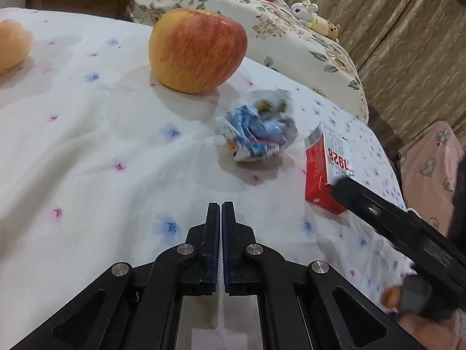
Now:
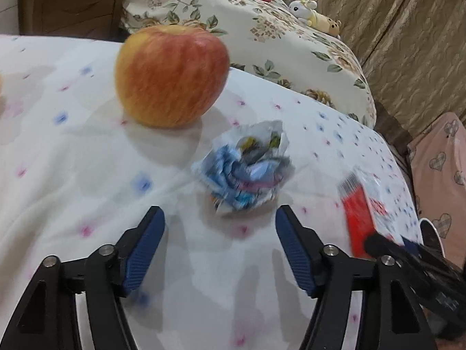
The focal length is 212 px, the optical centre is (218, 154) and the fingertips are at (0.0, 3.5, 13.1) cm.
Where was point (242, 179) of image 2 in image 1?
[256, 133]
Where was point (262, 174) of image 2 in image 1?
[272, 129]
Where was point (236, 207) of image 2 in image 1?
[253, 151]
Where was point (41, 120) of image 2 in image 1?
[72, 78]
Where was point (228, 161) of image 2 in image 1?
[245, 118]
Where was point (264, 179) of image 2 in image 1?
[272, 136]
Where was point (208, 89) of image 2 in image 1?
[231, 60]
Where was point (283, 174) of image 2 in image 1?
[287, 136]
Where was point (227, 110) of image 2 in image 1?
[238, 87]
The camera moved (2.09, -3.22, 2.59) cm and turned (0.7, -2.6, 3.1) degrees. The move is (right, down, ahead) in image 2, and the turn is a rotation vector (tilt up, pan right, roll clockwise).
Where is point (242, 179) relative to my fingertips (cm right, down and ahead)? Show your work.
Same point in image 1: (256, 133)
Lens distortion: small
Corrected for the turn = (256, 133) rotated by (-0.7, 2.6, -3.1) degrees = (265, 133)
Parallax in y = 133 − 179 = -46 px
Pixels from centre = 133 − 154 = -21 px
Depth = (focal length × move down − pixels from centre × move ahead) ÷ parallax = (212 × (-3.22) − (-21) × 2.59) ÷ (-46) = (-682.64 − (-54.39)) ÷ (-46) = -628.25 ÷ (-46) = 13.7 cm
Right of the camera = (x − centre x) × depth ÷ focal length = (242 − 218) × 13.7 ÷ 212 = 1.6 cm
Down from the camera = (y − centre y) × depth ÷ focal length = (179 − 154) × 13.7 ÷ 212 = 1.6 cm
Offset = (right, down, depth) − fingertips = (1.6, 1.6, 13.7) − (0.0, 3.5, 13.1) = (1.6, -1.9, 0.6) cm
Between the fingers? maybe
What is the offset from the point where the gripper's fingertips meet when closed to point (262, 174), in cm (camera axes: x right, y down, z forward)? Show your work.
Same point in image 1: (272, 129)
Lens distortion: small
Corrected for the turn = (272, 129) rotated by (-0.7, 2.6, -3.1) degrees = (281, 128)
Parallax in y = 128 − 174 = -46 px
Pixels from centre = 128 − 154 = -26 px
Depth = (focal length × move down − pixels from centre × move ahead) ÷ parallax = (212 × (-3.22) − (-26) × 2.59) ÷ (-46) = (-682.64 − (-67.34)) ÷ (-46) = -615.3 ÷ (-46) = 13.4 cm
Right of the camera = (x − centre x) × depth ÷ focal length = (262 − 218) × 13.4 ÷ 212 = 2.8 cm
Down from the camera = (y − centre y) × depth ÷ focal length = (174 − 154) × 13.4 ÷ 212 = 1.3 cm
Offset = (right, down, depth) − fingertips = (2.8, 1.3, 13.4) − (0.0, 3.5, 13.1) = (2.8, -2.2, 0.3) cm
Between the fingers? no
